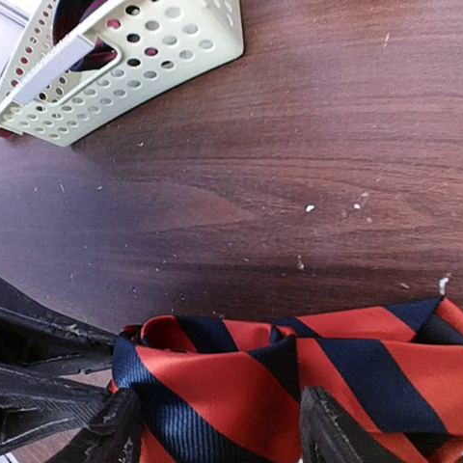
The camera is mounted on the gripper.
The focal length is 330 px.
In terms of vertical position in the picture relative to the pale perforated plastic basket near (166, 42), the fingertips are further down.
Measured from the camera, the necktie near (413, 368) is 0.092 meters away.
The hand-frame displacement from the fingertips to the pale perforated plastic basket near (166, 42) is 0.030 meters left, 0.120 meters up and 0.134 meters forward.
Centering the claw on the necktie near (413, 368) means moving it 0.067 meters right and 0.006 meters up.
